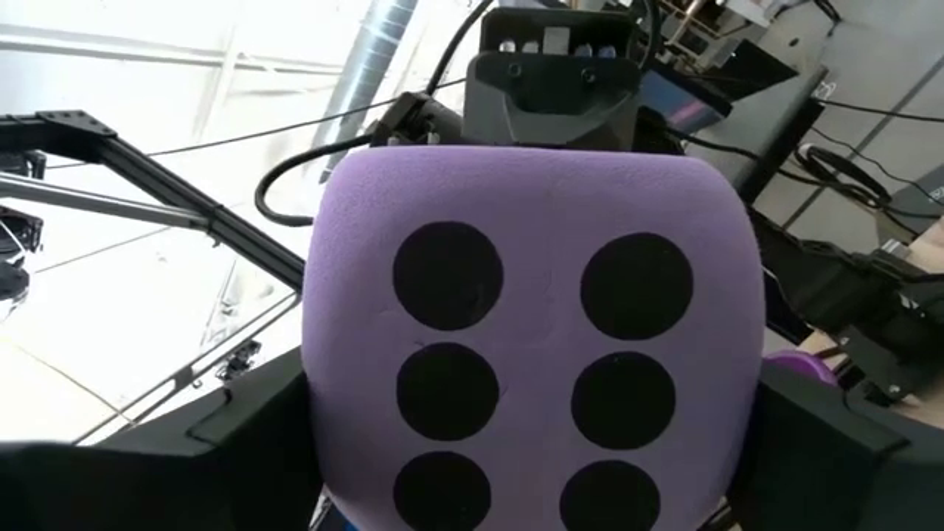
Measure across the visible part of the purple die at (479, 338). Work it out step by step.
True size ≈ 7.4 cm
Edges: (304, 338), (761, 338)
Size in pixels = 761 − 304 = 457 px
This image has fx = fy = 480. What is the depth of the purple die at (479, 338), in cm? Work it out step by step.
Distance = focal length × true size / size in pixels = 480 × 7.4 / 457 = 7.8 cm
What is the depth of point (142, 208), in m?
0.598
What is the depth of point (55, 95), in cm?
195.4
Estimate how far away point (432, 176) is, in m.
0.074
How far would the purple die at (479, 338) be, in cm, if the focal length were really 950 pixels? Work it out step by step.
Distance = focal length × true size / size in pixels = 950 × 7.4 / 457 = 15.4 cm
